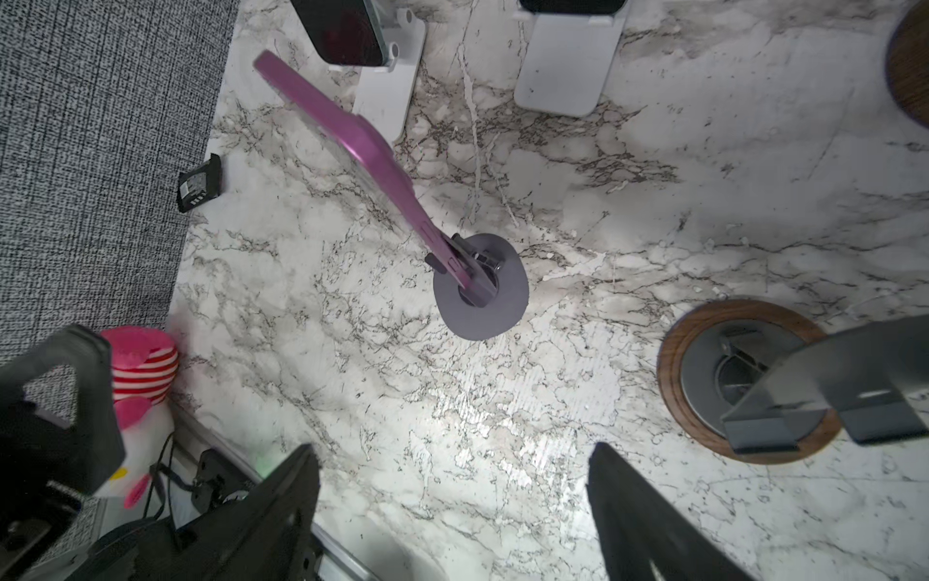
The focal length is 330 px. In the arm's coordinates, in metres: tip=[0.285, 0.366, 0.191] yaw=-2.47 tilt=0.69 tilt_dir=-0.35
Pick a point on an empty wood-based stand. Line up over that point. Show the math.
Empty wood-based stand: at (704, 327)
Going straight down, the gripper lands at: (542, 375)
Error right in the image ≈ 0.105 m
Error up in the image ≈ 0.038 m
Image right, in the arm's axes = (cos(yaw), sin(yaw)) = (cos(-2.47), sin(-2.47)) = (-0.783, -0.622)
Image up, in the arm's axes = (-sin(yaw), cos(yaw)) = (0.622, -0.783)
Move = error right × image right + error up × image up = 0.105 × (-0.783, -0.622) + 0.038 × (0.622, -0.783) = (-0.059, -0.095) m
New position = tip + move = (0.285, 0.366) + (-0.059, -0.095) = (0.226, 0.271) m
Distance to move = √((-0.059)² + (-0.095)²) = 0.112 m
Lined up before the move (within 0.02 m)? 0.112 ≥ 0.02, so no
